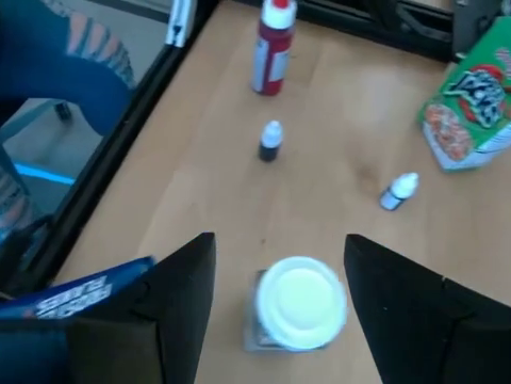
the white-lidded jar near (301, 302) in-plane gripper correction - Right by 0.5 inches and down by 2.2 inches
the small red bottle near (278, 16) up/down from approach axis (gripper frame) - Up by 3.6 inches
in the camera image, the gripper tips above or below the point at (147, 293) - Above
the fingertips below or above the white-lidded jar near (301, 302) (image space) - Above
